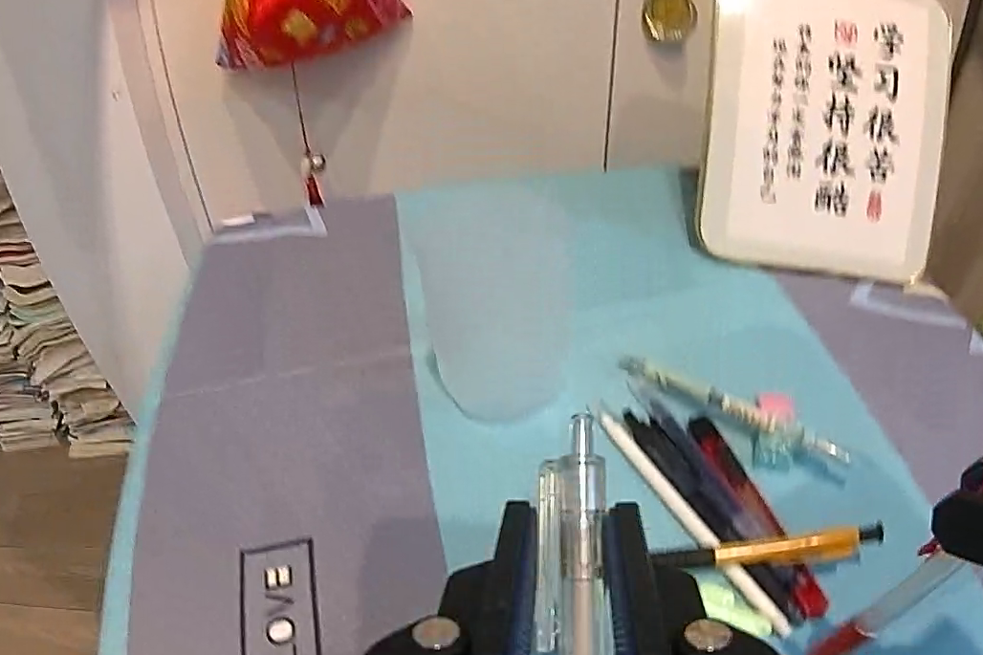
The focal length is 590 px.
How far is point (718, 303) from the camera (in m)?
0.379
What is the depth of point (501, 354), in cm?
33.5
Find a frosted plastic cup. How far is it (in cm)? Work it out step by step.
Position in the image: (491, 251)
Opposite edges: (426, 317), (568, 285)
Apparent size = sqrt((568 - 426)^2 + (317 - 285)^2) = 146 px
Real size ≈ 9.5 cm
Distance from the camera = focal length * real size / apparent size = 590 * 9.5 / 146 = 38.4 cm
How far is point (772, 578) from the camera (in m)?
0.241
